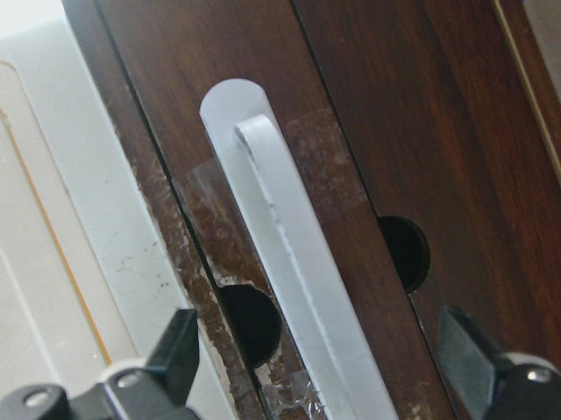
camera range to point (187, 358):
127 mm
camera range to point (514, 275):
200 mm
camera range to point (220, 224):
175 mm
